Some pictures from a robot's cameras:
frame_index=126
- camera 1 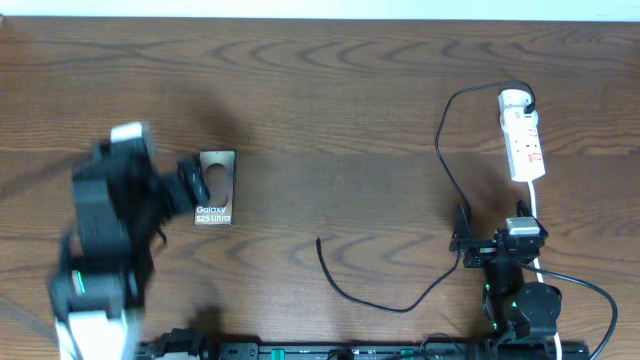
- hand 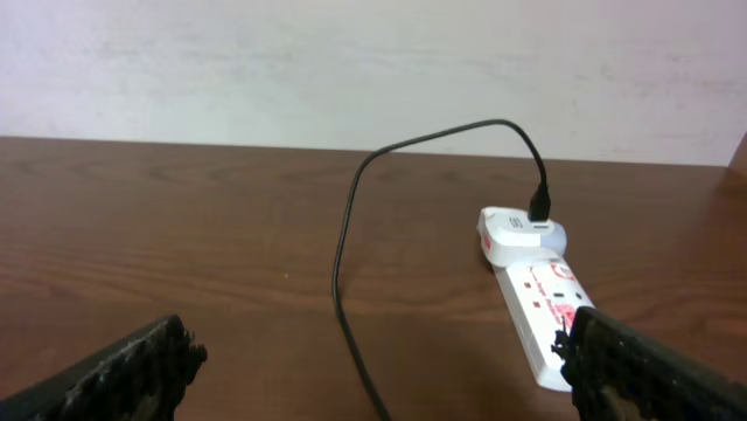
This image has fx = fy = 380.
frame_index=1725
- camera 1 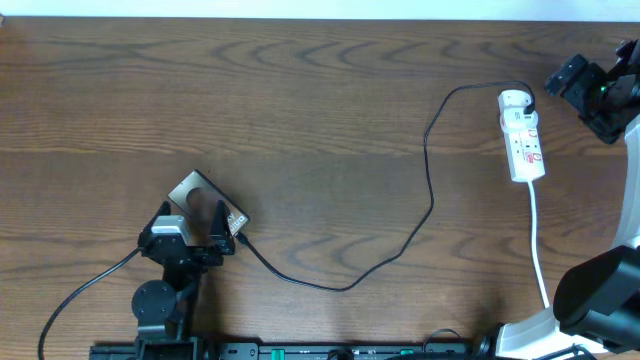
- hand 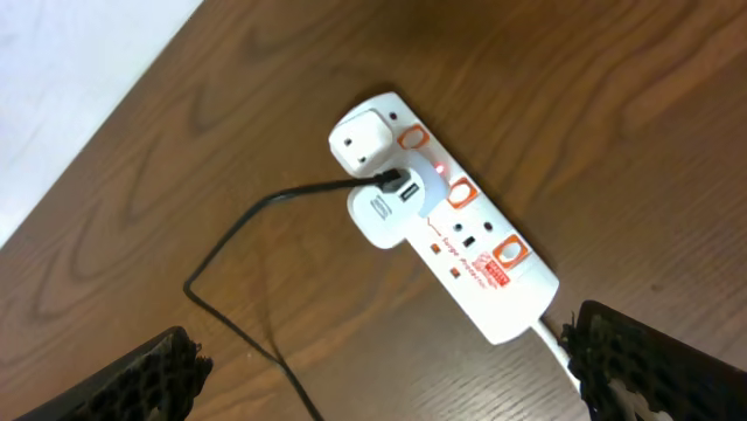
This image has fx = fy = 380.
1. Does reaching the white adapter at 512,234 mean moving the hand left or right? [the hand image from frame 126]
right
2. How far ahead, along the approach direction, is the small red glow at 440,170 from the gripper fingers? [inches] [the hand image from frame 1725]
7.7 in
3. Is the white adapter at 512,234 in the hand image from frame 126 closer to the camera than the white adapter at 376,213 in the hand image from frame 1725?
no
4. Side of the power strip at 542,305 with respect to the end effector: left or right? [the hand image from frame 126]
right
